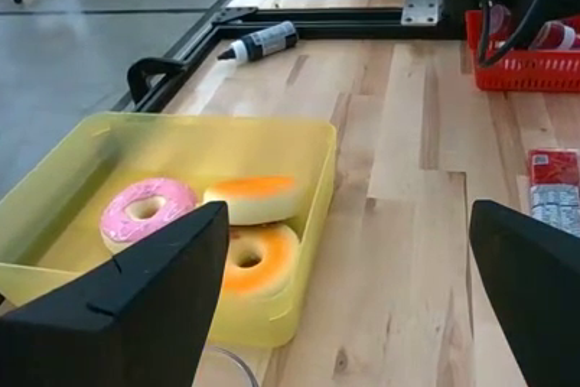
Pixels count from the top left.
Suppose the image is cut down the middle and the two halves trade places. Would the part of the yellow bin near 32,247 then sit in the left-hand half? No.
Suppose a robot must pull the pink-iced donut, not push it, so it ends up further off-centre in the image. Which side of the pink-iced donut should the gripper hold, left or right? Left.
